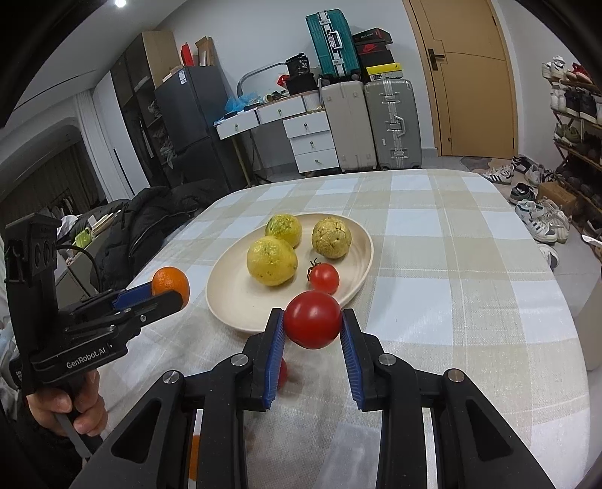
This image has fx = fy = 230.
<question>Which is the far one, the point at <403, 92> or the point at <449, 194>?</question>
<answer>The farther one is the point at <403, 92>.</answer>
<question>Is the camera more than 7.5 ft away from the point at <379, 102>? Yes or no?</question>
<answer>no</answer>
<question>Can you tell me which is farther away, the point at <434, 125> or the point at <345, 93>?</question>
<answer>The point at <434, 125> is farther.</answer>
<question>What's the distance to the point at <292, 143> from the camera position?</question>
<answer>That's 5.7 ft.</answer>
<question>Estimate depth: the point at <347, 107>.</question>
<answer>I'd say 4.6 ft.</answer>
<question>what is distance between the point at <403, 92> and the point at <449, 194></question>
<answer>4.6 ft or so.</answer>
